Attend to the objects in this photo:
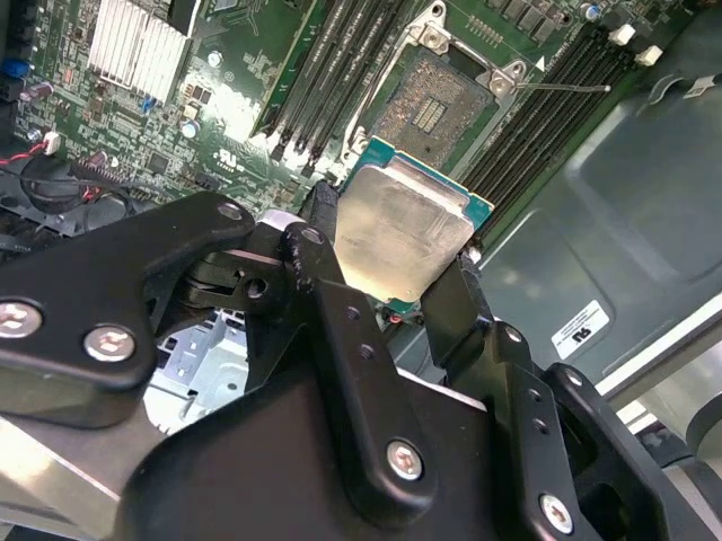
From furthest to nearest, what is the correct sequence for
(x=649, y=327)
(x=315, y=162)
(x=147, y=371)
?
1. (x=315, y=162)
2. (x=649, y=327)
3. (x=147, y=371)

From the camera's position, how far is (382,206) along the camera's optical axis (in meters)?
0.137

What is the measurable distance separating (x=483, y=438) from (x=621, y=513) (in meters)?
0.032

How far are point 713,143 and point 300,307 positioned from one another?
20.9 cm

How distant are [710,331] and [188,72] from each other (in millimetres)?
279

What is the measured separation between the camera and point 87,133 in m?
0.275

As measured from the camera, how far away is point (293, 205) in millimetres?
302

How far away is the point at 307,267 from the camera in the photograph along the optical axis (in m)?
0.098

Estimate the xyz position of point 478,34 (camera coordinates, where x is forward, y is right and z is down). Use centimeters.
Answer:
(24.0, 6.5, -12.7)

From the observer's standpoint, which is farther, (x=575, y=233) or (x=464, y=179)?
(x=464, y=179)

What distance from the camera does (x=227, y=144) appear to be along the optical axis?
278mm

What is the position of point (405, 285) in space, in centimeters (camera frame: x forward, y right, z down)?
(15.5, 1.6, 0.6)

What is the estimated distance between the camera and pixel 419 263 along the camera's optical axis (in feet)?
0.488

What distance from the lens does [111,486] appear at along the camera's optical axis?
54 mm

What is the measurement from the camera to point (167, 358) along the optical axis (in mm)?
294

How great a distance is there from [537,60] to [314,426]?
251mm

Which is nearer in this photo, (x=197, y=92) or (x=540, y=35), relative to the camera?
(x=540, y=35)

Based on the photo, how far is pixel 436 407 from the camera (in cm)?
8.6

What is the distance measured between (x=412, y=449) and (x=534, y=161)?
0.838 feet

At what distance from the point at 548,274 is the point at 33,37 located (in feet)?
1.034

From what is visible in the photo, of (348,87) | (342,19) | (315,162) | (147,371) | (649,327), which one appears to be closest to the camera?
(147,371)

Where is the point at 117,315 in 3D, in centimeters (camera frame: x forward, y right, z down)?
(6.4, -3.5, 0.7)

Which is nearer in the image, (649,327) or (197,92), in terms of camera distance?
(649,327)
